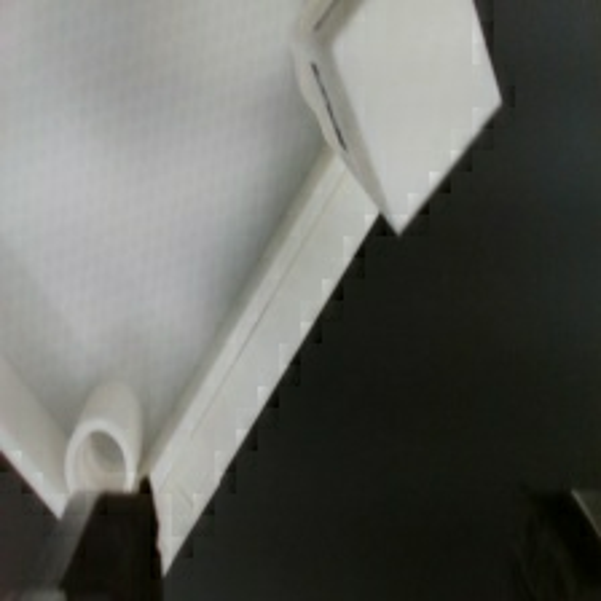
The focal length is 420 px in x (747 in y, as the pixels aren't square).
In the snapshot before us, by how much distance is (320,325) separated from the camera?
0.250m

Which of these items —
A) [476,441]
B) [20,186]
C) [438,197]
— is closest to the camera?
[20,186]

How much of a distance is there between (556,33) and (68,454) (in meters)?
0.290

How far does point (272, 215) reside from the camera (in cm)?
23.2

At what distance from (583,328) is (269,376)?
0.206 m

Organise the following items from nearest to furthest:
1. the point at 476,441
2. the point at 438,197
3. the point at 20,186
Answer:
the point at 20,186, the point at 438,197, the point at 476,441

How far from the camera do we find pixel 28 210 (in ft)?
0.706

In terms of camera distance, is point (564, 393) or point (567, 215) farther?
point (564, 393)

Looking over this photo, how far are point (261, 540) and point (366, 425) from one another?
0.078 metres

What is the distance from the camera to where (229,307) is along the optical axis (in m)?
0.238

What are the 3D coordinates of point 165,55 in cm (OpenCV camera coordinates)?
(-7.0, -6.7, 21.2)

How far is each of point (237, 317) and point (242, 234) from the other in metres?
0.028

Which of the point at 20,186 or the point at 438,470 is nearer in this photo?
the point at 20,186

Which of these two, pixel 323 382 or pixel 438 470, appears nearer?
pixel 323 382

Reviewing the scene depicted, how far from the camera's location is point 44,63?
205 mm

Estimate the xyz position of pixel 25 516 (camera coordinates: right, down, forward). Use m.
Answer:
(-0.161, 0.072, 0.245)

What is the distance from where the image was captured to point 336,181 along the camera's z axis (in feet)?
0.683

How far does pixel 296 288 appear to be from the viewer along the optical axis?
21.4cm

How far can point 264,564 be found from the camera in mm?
273

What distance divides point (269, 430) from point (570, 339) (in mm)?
196

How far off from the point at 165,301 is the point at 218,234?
0.036m

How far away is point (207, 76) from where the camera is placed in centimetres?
21.6

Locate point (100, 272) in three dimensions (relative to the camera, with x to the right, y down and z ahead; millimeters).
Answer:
(-108, -7, 225)
